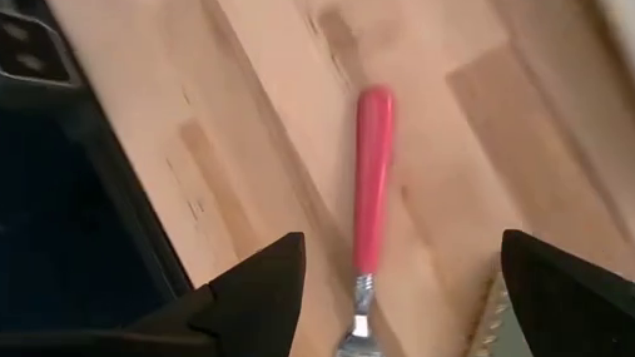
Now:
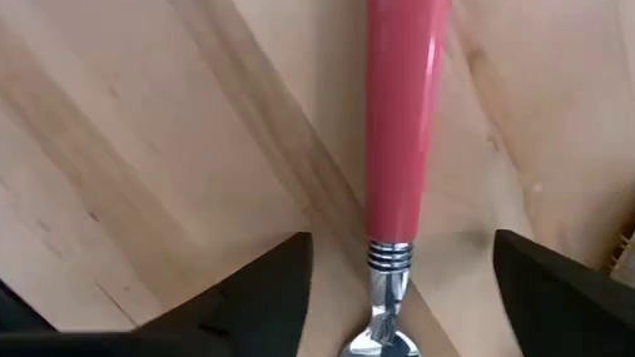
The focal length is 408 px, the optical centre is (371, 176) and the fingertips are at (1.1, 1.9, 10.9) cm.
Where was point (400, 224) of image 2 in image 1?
[373, 266]
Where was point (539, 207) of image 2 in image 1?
[441, 268]
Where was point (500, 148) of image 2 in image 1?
[419, 237]
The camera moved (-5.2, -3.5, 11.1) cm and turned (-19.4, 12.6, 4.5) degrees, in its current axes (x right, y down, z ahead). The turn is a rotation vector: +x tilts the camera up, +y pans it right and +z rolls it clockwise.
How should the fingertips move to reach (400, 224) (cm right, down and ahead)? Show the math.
Same point in image 1: (373, 266)
Lens distortion: small
With the camera's turn undone = (373, 266) rotated by (19.4, -12.6, -4.5) degrees = (284, 129)
Disparity in x = 284 - 400 = -116 px
Pixels from centre = 284 - 371 = -87 px
Depth = (focal length × move right - pixels from centre × move ahead) / disparity = (408 × (-5.2) - (-87) × 11.1) / (-116) = (-2121.6 - (-965.7)) / (-116) = -1155.9 / (-116) = 10.0 cm
Right of the camera = (x - centre x) × depth / focal length = (400 - 371) × 10.0 / 408 = 0.7 cm
Down from the camera = (y - centre y) × depth / focal length = (224 - 176) × 10.0 / 408 = 1.2 cm
From the fingertips = (right, down, depth) - fingertips = (0.7, 1.2, 10.0) - (1.1, 1.9, 10.9) = (-0.4, -0.7, -0.9) cm
Would closing now pinch that exact spot? yes
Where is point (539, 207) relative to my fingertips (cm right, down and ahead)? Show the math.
Same point in image 1: (441, 268)
Lens distortion: small
With the camera's turn undone = (441, 268) rotated by (19.4, -12.6, -4.5) degrees = (351, 125)
Disparity in x = 351 - 539 = -188 px
Pixels from centre = 351 - 371 = -20 px
Depth = (focal length × move right - pixels from centre × move ahead) / disparity = (408 × (-5.2) - (-20) × 11.1) / (-188) = (-2121.6 - (-222)) / (-188) = -1899.6 / (-188) = 10.1 cm
Right of the camera = (x - centre x) × depth / focal length = (539 - 371) × 10.1 / 408 = 4.2 cm
Down from the camera = (y - centre y) × depth / focal length = (207 - 176) × 10.1 / 408 = 0.8 cm
From the fingertips = (right, down, depth) - fingertips = (4.2, 0.8, 10.1) - (1.1, 1.9, 10.9) = (3.1, -1.1, -0.8) cm
Would closing now pinch that exact spot? maybe
